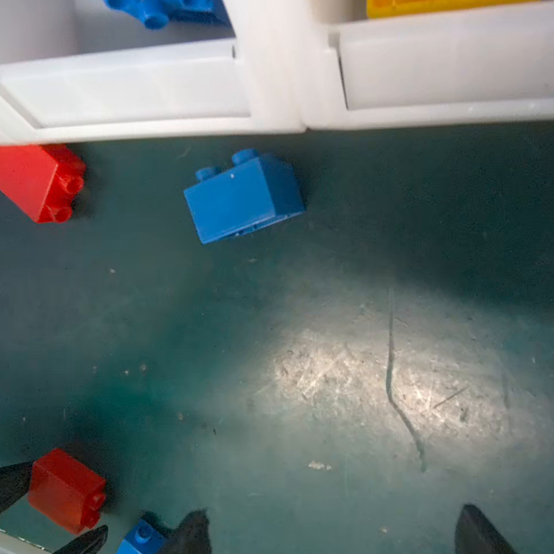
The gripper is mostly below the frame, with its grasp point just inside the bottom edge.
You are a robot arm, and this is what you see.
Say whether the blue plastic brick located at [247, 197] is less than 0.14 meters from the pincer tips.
Yes
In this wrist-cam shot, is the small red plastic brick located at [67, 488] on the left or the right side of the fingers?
Left
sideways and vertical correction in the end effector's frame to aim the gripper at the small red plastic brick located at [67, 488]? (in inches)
Left 6 inches, down 4 inches
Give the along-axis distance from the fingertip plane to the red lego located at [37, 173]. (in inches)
5 inches
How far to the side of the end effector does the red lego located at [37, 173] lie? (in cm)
Left 13 centimeters
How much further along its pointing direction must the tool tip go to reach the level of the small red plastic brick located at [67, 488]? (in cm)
10 centimeters
